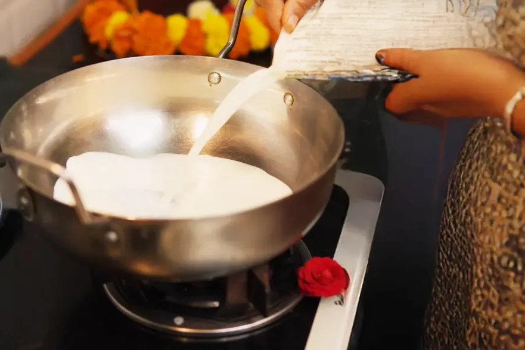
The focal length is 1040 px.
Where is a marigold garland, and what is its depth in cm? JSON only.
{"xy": [175, 28], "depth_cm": 144.2}
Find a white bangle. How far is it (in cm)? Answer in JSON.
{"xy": [516, 101], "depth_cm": 96.4}
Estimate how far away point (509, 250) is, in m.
1.018
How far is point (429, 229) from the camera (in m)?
1.333
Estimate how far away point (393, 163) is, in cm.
133.0
